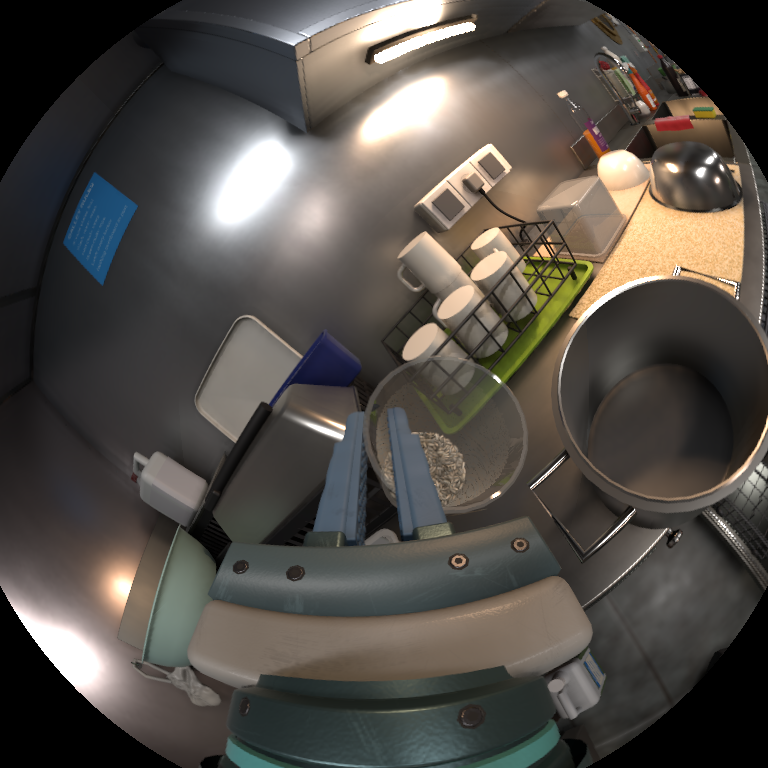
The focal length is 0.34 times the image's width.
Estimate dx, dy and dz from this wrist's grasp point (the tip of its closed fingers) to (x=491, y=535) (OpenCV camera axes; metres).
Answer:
(0.030, 0.012, -0.115)

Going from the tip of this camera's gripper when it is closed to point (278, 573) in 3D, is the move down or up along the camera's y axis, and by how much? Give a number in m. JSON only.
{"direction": "down", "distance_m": 0.020}

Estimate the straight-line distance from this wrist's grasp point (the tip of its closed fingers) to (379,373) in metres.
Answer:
0.491

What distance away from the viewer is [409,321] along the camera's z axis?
2.010 feet

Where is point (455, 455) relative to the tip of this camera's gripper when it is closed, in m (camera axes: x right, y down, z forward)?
(0.071, 0.042, 0.065)

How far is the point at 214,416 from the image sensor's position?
0.594 metres

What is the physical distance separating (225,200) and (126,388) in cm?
60.5

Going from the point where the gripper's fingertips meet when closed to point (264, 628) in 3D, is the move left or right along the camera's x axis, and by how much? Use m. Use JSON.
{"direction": "left", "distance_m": 0.019}

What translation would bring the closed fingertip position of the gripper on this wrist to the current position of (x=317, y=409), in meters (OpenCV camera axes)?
(-0.086, 0.010, 0.178)

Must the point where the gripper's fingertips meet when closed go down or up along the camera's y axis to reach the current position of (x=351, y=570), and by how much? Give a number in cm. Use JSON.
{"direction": "down", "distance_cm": 1.7}

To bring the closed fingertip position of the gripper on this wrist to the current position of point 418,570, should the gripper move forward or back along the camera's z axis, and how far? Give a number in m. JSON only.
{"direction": "back", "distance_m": 0.120}

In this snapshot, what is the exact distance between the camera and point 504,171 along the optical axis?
1.402ft

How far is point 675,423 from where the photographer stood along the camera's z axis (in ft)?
0.447

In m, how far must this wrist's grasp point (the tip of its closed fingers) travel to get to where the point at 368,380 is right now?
0.492

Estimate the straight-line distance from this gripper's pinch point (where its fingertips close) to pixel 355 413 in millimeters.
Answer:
16

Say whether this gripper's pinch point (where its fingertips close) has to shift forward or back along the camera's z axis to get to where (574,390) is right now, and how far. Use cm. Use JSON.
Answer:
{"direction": "forward", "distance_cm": 2.3}

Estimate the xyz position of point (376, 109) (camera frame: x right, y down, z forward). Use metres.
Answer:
(-0.018, -0.643, 0.369)

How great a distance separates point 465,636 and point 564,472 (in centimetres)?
27.3

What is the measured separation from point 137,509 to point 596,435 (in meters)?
1.251

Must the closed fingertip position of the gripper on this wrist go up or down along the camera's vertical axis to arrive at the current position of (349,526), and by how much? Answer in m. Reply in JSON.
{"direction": "down", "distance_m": 0.021}
